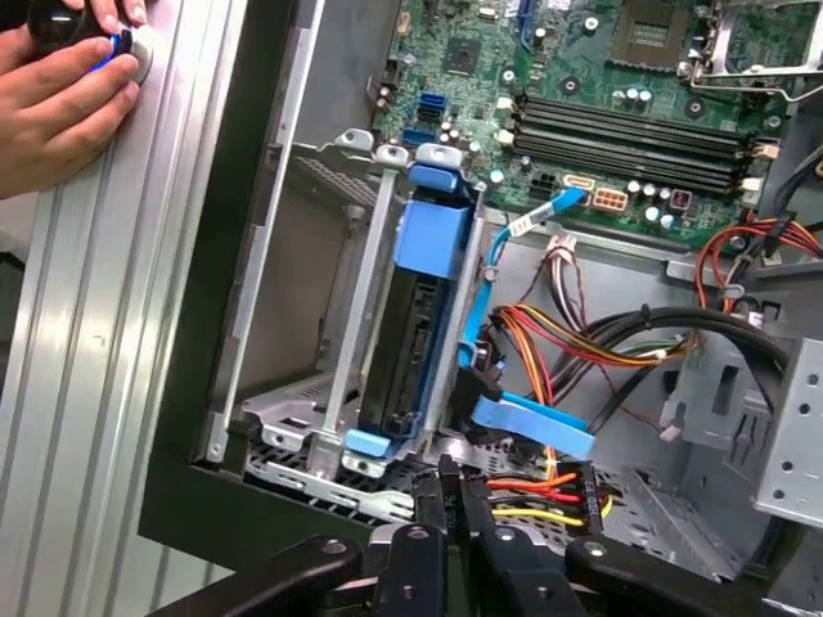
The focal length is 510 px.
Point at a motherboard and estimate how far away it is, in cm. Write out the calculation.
Pixel: (556, 95)
Edge pixels: (386, 65), (778, 142)
Apparent size = sqrt((778 - 386)^2 + (142 - 65)^2) = 399 px
True size: about 23.8 cm
Depth = focal length * true size / apparent size = 510 * 23.8 / 399 = 30.4 cm
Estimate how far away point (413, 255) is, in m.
0.194
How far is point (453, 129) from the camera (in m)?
0.329
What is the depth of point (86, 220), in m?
0.396
